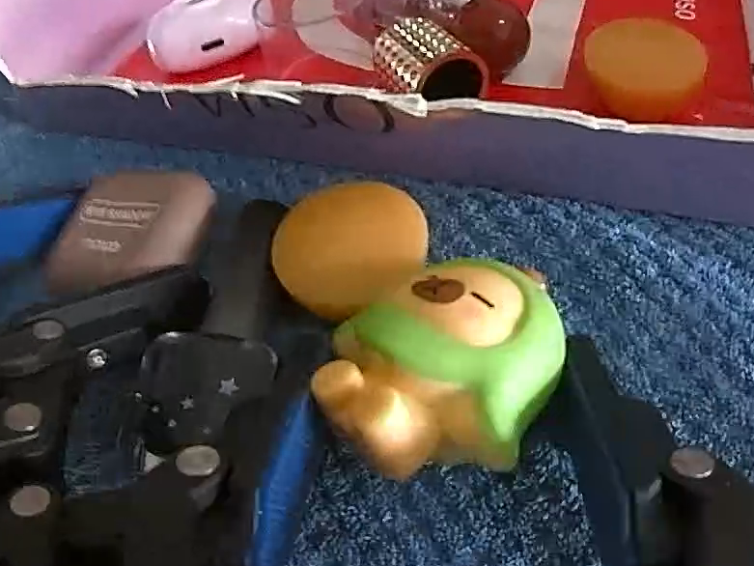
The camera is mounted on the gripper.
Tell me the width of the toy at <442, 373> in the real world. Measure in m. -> Roughly 0.037 meters.
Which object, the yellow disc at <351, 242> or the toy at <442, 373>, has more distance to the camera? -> The yellow disc.
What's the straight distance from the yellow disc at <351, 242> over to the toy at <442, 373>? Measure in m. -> They're about 0.048 meters apart.
